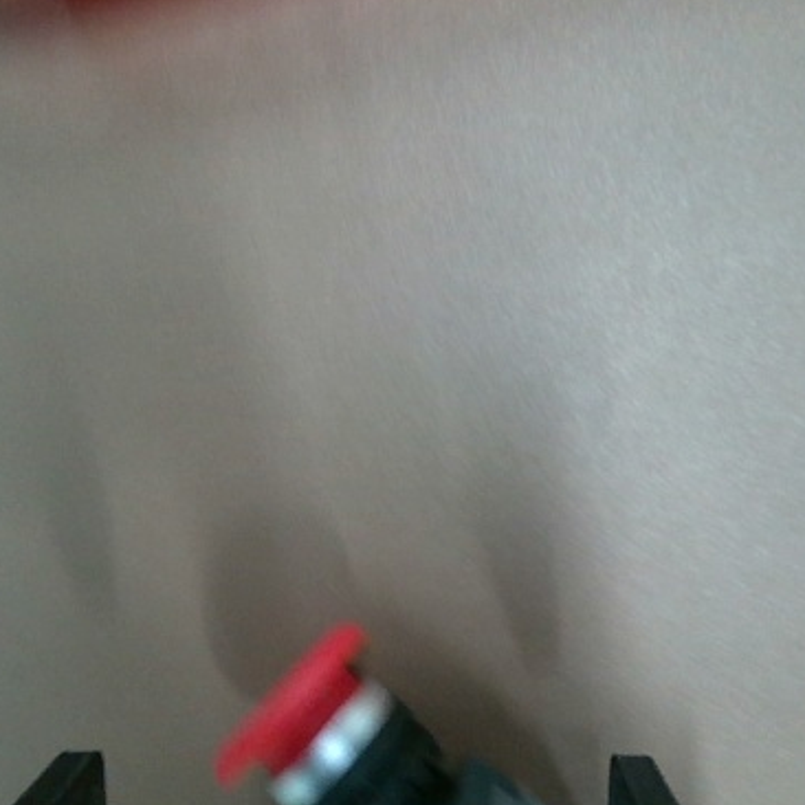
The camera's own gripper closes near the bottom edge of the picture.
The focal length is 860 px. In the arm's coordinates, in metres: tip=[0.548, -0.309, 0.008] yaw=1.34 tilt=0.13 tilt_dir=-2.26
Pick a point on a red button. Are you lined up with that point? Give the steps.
Red button: at (344, 740)
Going straight down, the gripper lands at: (360, 773)
Error right in the picture ≈ 0.002 m
Error up in the picture ≈ 0.015 m
Picture right, in the arm's axes = (cos(yaw), sin(yaw)) = (cos(1.34), sin(1.34)) = (0.229, 0.973)
Picture up, in the arm's axes = (-sin(yaw), cos(yaw)) = (-0.973, 0.229)
Move = error right · picture right + error up · picture up = 0.002 · (0.229, 0.973) + 0.015 · (-0.973, 0.229) = (-0.014, 0.005) m
Target = tip + move = (0.548, -0.309) + (-0.014, 0.005) = (0.534, -0.304) m
Length of the move = √((-0.014)² + 0.005²) = 0.015 m
Lined up (within 0.02 m)? 0.015 < 0.02, so yes
